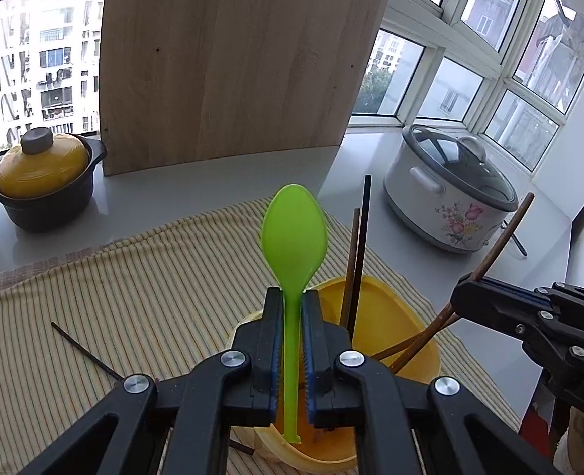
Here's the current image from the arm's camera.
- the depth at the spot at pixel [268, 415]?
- Maybe 2.7 inches.
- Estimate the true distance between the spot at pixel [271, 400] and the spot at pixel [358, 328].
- Roughly 8.2 inches.
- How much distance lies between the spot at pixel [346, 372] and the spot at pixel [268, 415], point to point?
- About 0.9 inches, straight-line.
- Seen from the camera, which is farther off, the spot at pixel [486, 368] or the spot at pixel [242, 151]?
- The spot at pixel [242, 151] is deeper.
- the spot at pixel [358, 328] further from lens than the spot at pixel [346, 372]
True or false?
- true
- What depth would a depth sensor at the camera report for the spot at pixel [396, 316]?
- It's roughly 9.4 inches from the lens.
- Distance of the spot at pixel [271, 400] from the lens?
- I'd estimate 2.8 inches.
